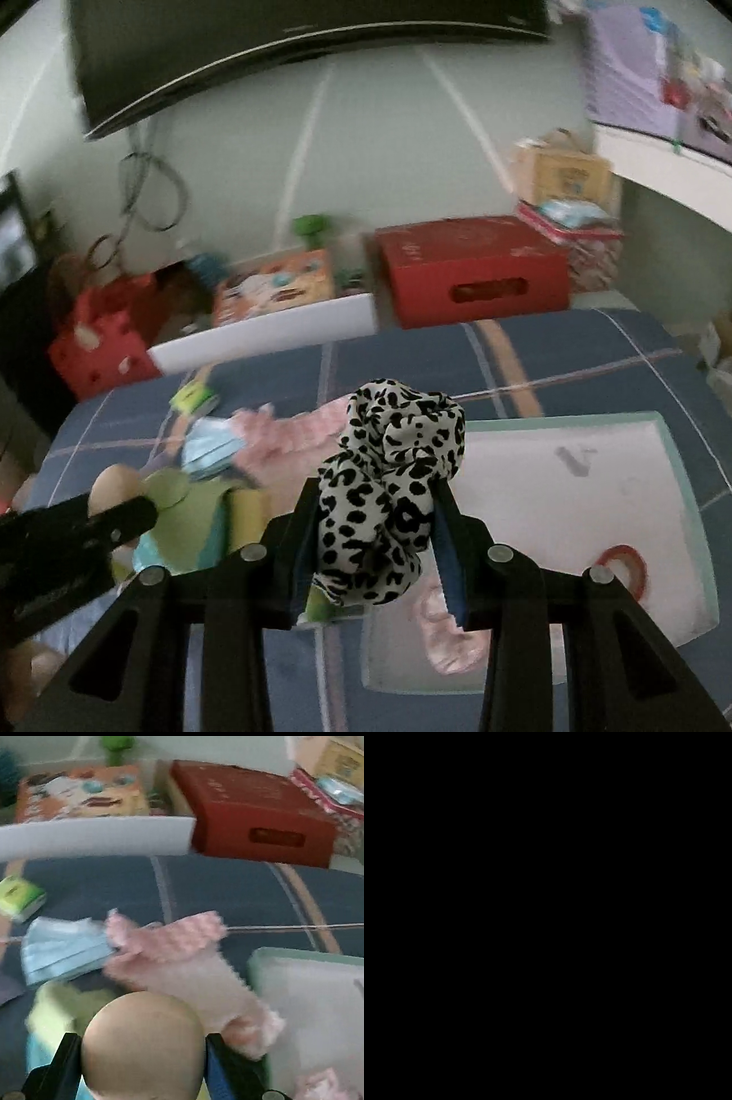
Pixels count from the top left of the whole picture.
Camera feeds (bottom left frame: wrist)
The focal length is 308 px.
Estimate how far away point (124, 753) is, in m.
0.59
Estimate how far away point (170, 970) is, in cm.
30.0
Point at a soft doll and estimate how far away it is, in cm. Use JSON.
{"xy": [143, 1054], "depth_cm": 10.6}
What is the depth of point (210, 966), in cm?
32.2
